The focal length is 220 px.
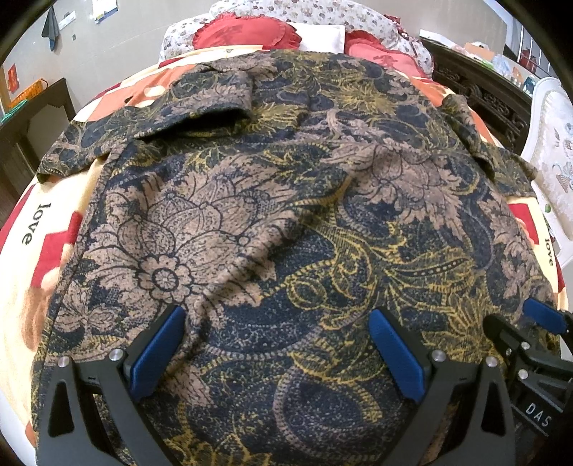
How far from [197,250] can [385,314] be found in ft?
0.34

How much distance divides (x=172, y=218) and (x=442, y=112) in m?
0.41

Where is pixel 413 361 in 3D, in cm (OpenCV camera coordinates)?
(5.1, 4.4, 6.2)

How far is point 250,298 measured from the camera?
10.7cm

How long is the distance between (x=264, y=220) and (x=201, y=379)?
0.09m

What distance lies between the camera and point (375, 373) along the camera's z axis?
0.278 feet

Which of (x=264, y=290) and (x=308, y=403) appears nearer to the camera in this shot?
(x=308, y=403)

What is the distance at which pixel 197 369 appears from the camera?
86mm

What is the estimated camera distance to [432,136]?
0.21 metres

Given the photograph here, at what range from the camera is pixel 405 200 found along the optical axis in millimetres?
141

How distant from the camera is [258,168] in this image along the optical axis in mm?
144

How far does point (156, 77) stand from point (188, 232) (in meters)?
0.35

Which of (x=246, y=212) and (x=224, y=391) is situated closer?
(x=224, y=391)

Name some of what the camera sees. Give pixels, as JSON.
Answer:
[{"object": "pillows", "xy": [247, 36]}, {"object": "bed", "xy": [22, 305]}]

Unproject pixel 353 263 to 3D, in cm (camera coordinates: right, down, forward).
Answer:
(4.2, 1.1, 11.7)

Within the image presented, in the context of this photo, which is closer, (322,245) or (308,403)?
(308,403)

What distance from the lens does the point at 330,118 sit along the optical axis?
0.700 ft

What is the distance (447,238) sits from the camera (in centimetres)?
12.6
